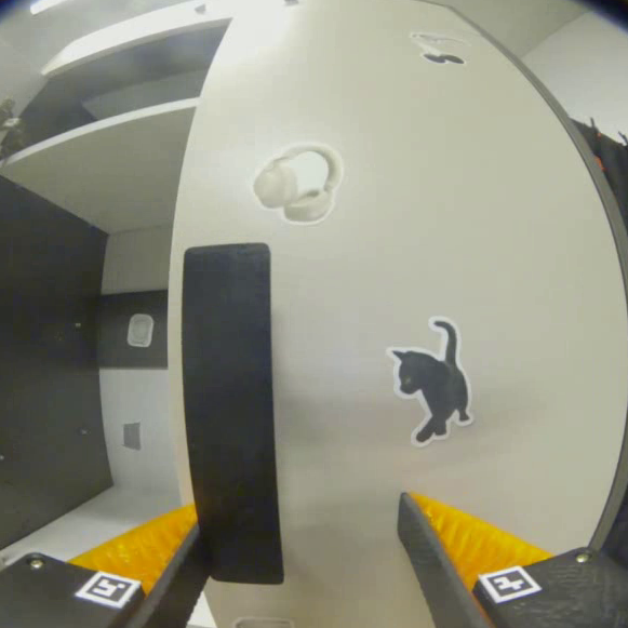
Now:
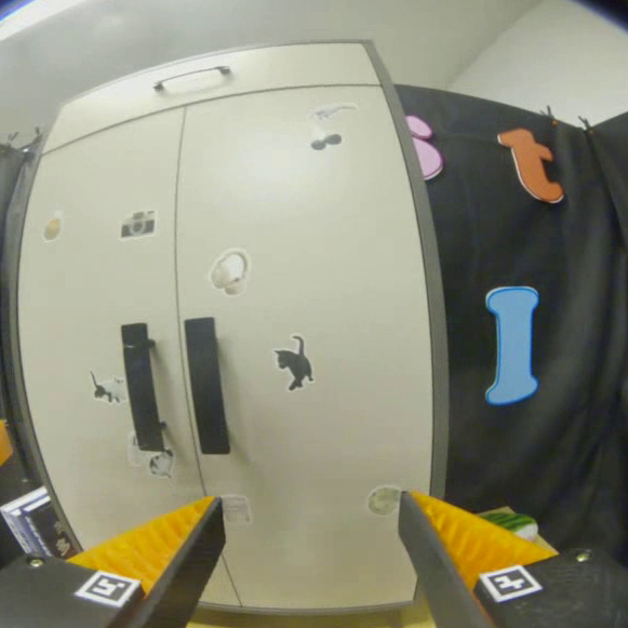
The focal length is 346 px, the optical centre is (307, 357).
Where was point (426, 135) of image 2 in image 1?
hidden
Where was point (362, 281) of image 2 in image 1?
[545, 234]
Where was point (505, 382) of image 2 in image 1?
hidden
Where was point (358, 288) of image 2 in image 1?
[541, 243]
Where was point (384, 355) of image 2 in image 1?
[579, 370]
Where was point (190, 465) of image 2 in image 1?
hidden
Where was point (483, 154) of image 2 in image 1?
hidden
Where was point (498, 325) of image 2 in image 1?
hidden
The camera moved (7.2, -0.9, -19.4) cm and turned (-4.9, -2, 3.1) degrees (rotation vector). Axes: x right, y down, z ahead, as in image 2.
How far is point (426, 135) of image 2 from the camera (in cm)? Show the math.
Same point in image 1: hidden, so can't triangulate
Depth: about 62.2 cm
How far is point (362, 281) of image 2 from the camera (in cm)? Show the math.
Same point in image 1: (545, 234)
Lens distortion: too large to triangulate
Depth: about 32.1 cm
